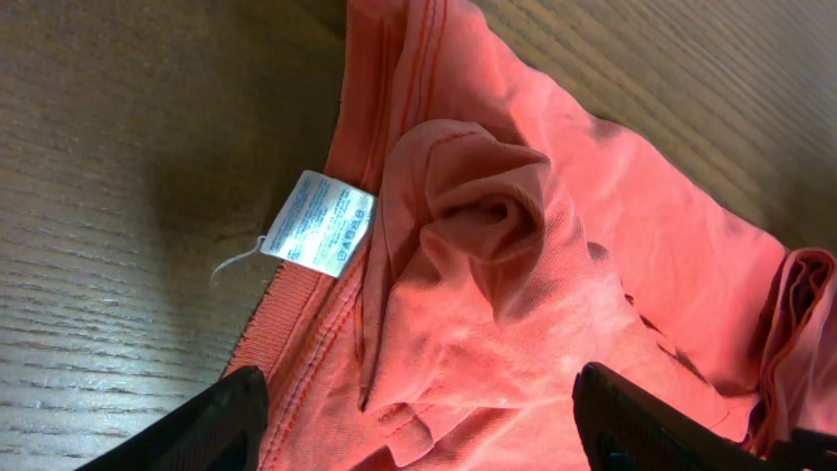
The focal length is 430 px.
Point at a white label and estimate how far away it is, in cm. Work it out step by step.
Pixel: (323, 220)
Endpoints: (301, 264), (342, 182)
Apparent span = sqrt((342 - 301)^2 + (264 - 182)^2) = 92 px
True span ≈ 3.1 cm
Distance from the camera = focal length * true span / apparent span = 430 * 3.1 / 92 = 14.5 cm
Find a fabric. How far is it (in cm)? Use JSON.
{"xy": [551, 259], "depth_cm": 13.5}
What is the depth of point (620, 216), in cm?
20.9
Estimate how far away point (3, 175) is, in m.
0.116
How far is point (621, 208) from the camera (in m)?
0.209
